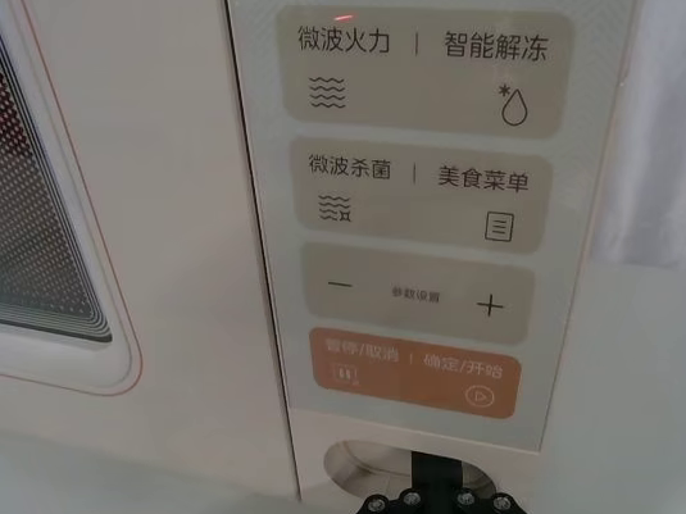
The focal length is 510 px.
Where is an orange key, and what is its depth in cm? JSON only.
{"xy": [413, 372], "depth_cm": 13.9}
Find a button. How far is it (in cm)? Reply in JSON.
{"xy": [362, 363], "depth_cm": 14.2}
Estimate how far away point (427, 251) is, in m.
0.119
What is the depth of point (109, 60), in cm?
11.5
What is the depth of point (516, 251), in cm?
11.4
